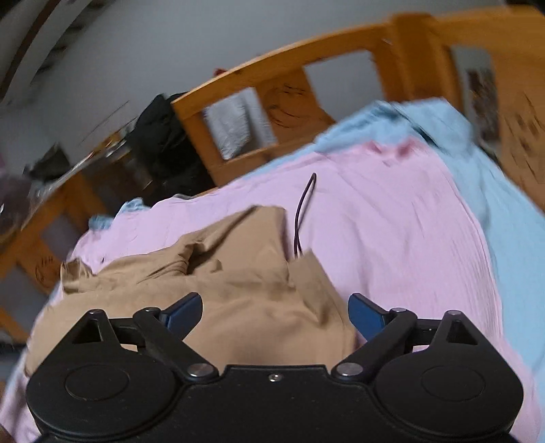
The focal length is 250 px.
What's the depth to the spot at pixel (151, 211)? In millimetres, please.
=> The camera is 596 millimetres from the spot at pixel (151, 211).
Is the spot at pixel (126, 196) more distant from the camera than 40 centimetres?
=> yep
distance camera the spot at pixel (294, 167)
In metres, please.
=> Close to 0.480 metres.
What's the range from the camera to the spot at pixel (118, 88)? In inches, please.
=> About 73.8 inches.
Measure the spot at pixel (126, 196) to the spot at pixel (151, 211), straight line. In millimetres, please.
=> Around 505 millimetres.
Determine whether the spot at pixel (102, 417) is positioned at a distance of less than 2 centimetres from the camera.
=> nope
